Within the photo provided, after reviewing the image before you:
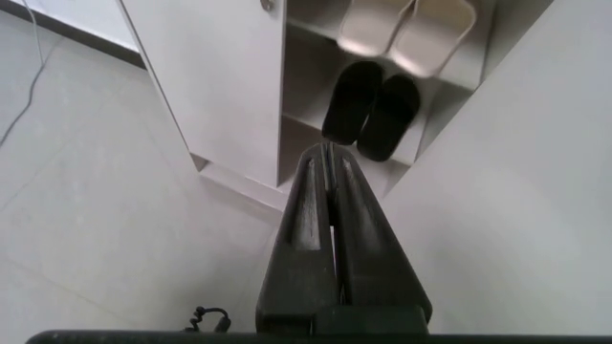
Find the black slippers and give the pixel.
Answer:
(371, 114)

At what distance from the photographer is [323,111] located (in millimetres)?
612

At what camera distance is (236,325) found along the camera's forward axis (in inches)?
29.52
